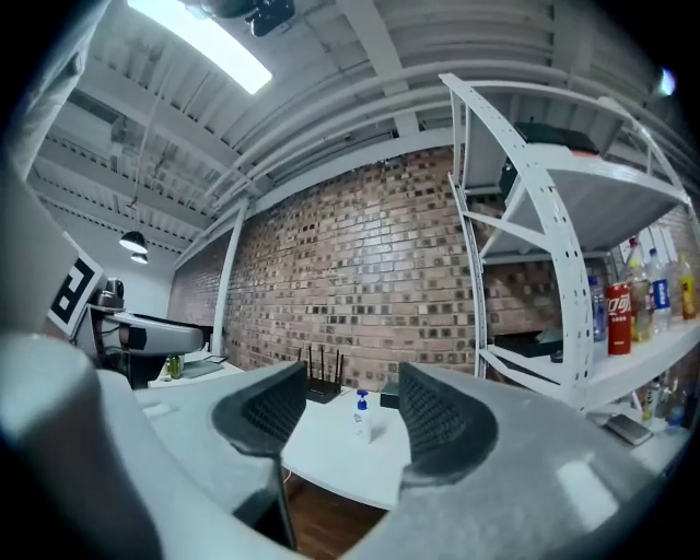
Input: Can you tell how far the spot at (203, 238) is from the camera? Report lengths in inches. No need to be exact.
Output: 103 in
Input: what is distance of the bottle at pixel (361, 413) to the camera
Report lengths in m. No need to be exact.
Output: 0.41 m
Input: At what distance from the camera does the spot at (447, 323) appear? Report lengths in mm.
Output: 718 mm
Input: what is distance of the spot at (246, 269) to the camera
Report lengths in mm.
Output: 1603 mm
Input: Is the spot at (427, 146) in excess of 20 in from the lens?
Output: Yes
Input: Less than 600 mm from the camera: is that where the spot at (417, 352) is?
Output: No
